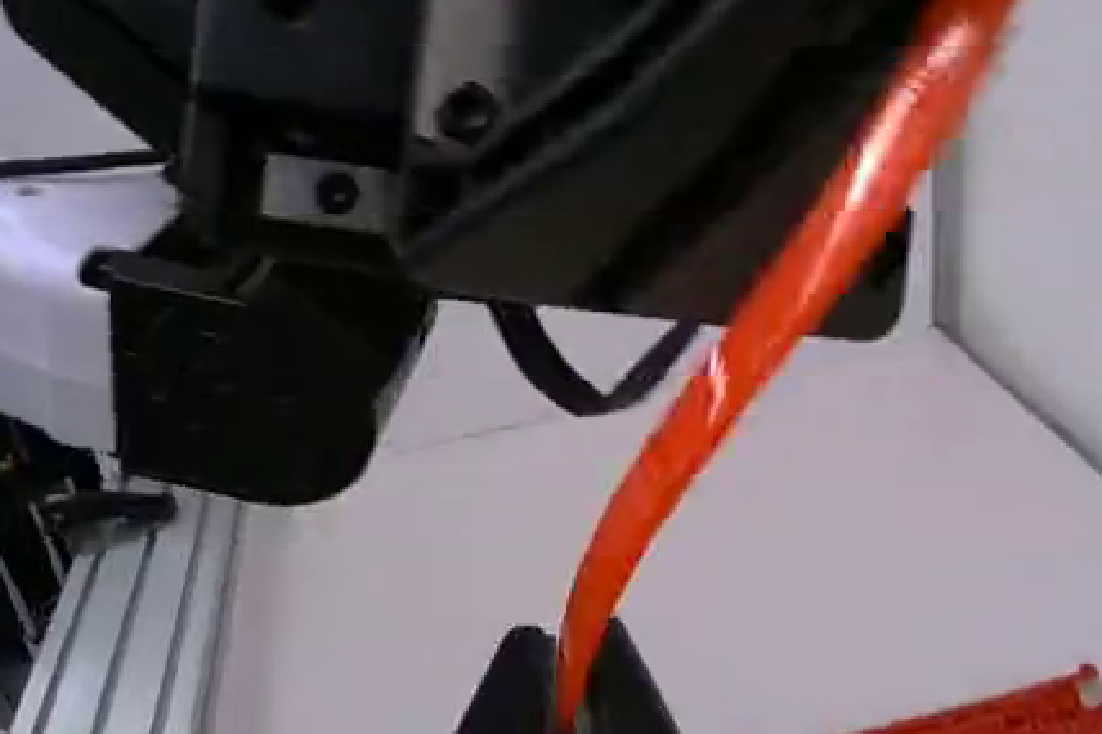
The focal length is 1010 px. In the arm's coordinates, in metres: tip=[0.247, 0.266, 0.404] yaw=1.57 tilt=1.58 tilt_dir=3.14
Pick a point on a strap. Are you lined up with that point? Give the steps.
Strap: at (763, 330)
Spot straight below the gripper: below the picture
Offset right in the picture ≈ 0.018 m
Offset up in the picture ≈ -0.012 m (as if seen from straight overhead; perspective puts the point's pixel above the landing spot)
Picture right, in the arm's axes = (cos(yaw), sin(yaw)) = (cos(1.57), sin(1.57)) = (0.001, 1.000)
Picture up, in the arm's axes = (-sin(yaw), cos(yaw)) = (-1.000, 0.001)
Move = offset right × picture right + offset up × picture up = 0.018 × (0.001, 1.000) + (-0.012) × (-1.000, 0.001) = (0.012, 0.018) m
Goal = tip + move = (0.247, 0.266) + (0.012, 0.018) = (0.259, 0.284) m
Distance to move = √(0.012² + 0.018²) = 0.022 m
Lined up (within 0.02 m)? 0.022 ≥ 0.02, so no
